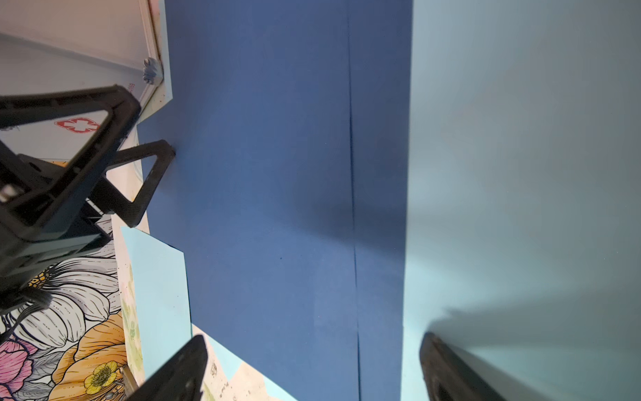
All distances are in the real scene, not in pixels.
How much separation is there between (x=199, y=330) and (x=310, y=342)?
16.2 cm

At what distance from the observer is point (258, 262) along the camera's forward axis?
0.522 ft

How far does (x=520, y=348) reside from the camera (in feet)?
0.263

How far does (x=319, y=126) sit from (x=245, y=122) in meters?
0.060

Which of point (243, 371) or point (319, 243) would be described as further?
point (243, 371)

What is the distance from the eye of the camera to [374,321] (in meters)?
0.112

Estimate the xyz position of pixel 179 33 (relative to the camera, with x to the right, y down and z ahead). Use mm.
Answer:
(-117, -128, 195)

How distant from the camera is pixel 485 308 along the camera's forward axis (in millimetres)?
85

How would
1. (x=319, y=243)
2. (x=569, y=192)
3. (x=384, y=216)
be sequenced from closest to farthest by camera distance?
(x=569, y=192) → (x=384, y=216) → (x=319, y=243)

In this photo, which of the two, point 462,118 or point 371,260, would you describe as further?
point 371,260

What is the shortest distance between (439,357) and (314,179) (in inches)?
3.43

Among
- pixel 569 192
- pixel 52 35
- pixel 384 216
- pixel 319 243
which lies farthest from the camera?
pixel 52 35

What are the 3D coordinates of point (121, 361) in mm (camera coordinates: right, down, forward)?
(-461, 347, 509)

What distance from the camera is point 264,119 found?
0.142m

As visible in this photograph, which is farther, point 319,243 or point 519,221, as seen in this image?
point 319,243

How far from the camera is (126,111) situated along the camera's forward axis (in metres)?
0.135

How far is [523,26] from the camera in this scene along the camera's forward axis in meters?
0.073

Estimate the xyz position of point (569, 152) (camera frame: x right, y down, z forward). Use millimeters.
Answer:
(71, -12, 70)

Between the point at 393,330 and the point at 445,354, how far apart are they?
3.0cm

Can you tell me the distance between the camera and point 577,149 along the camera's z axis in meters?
0.069

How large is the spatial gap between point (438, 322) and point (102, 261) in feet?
2.116

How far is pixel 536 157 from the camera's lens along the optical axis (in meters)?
0.074

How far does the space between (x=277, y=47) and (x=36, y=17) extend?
7.67 inches
